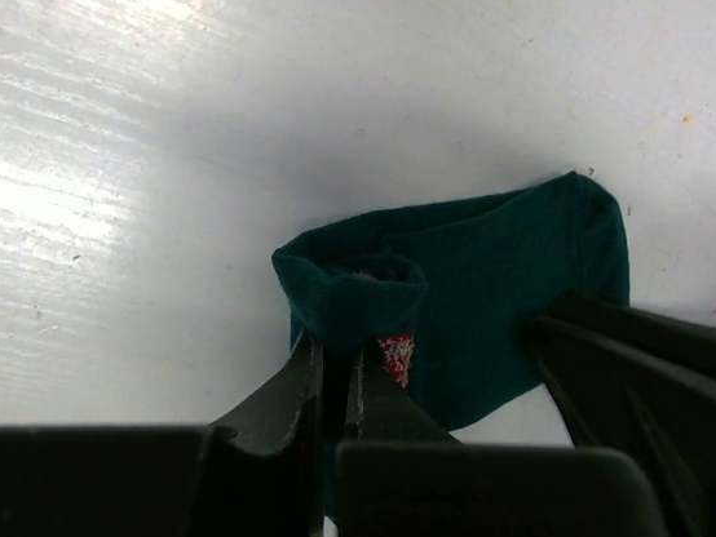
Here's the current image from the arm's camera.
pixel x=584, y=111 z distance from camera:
0.174 m.
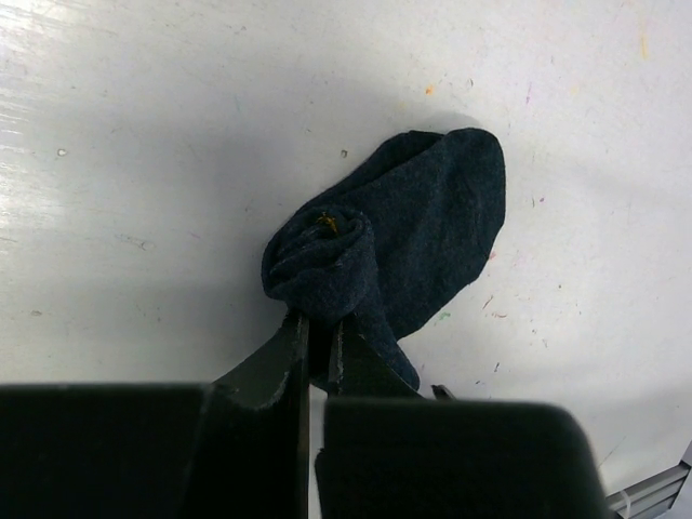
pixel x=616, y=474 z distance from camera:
0.438 m.
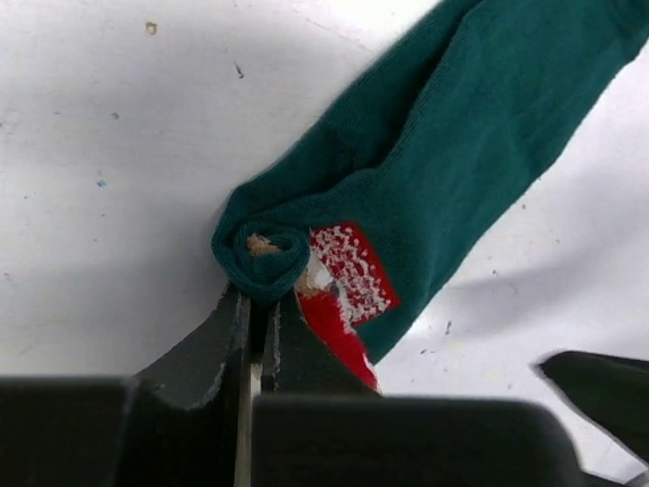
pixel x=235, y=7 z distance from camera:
0.132 m.
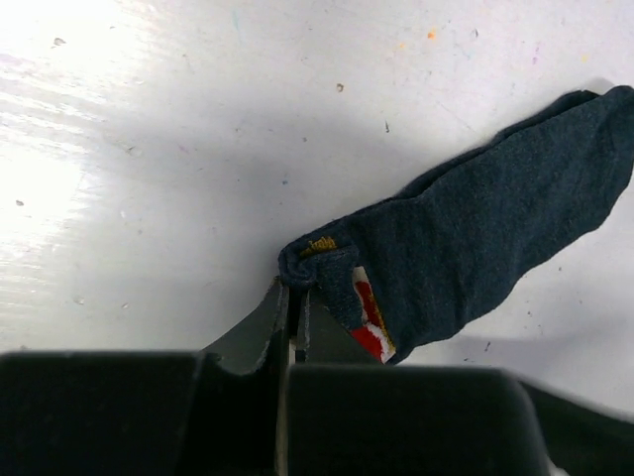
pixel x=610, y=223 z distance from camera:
0.232 m.
